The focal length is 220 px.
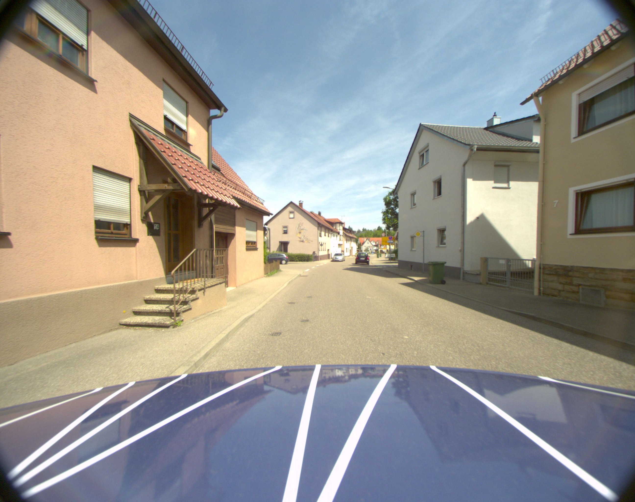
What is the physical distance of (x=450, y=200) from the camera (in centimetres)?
1224

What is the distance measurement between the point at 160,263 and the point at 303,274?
1196 centimetres

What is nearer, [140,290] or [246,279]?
[140,290]

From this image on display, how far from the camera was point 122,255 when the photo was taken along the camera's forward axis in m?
4.28

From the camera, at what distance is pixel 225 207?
5.74 meters

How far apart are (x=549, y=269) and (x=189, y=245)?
36.4 ft

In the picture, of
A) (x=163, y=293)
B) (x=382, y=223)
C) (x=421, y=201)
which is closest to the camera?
(x=163, y=293)

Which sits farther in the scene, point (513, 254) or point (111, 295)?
point (513, 254)

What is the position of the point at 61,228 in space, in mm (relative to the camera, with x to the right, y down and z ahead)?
(-3861, -381, 3346)

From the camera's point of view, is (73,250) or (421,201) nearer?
(73,250)

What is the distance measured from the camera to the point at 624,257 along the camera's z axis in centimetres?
547

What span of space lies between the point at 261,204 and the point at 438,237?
10547 mm

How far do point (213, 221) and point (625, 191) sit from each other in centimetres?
1126

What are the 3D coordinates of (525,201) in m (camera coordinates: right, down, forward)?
(10.54, -2.62, 11.36)

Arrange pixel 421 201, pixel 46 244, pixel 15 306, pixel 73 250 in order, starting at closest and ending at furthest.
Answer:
pixel 15 306, pixel 46 244, pixel 73 250, pixel 421 201

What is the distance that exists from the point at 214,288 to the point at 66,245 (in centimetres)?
273

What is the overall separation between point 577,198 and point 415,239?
32.2 feet

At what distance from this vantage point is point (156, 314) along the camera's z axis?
4.57m

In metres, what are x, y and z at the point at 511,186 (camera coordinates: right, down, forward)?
(9.70, -3.37, 11.24)

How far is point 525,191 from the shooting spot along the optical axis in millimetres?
11323

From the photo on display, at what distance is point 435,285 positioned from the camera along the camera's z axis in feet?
34.1

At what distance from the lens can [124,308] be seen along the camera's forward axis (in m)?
4.26

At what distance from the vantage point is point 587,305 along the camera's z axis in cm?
625
